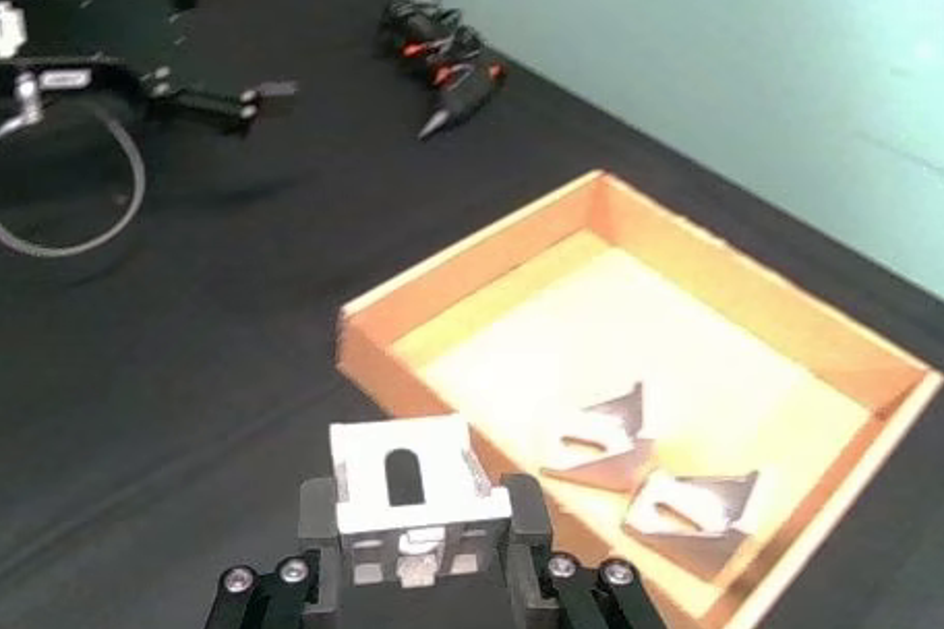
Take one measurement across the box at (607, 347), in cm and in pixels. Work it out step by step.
Physical size ~ 20.0 cm
Edges: (473, 236), (830, 533)
Size in pixels = sqrt((830 - 473)**2 + (533 - 236)**2) = 464 px
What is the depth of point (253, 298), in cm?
42.8
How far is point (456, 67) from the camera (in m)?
0.598
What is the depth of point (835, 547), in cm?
34.5
